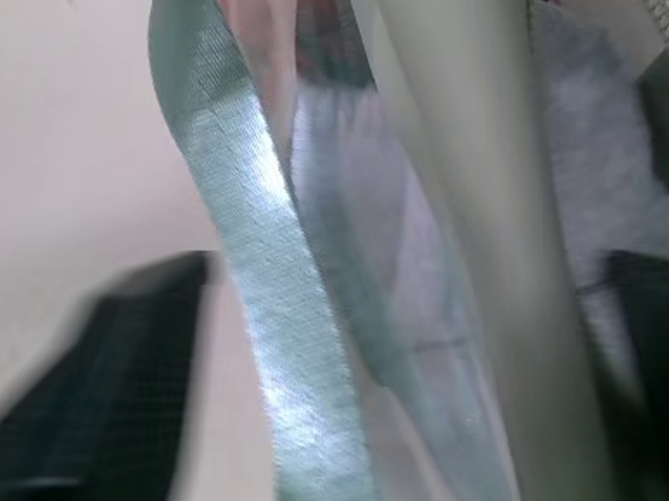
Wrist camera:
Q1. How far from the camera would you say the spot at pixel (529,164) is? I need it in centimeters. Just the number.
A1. 7

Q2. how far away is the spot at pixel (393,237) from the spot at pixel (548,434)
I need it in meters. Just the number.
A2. 0.04

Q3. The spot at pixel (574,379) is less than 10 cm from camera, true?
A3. Yes.

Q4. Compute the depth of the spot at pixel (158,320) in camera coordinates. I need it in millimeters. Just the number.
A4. 79

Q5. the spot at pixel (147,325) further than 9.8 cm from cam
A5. No.

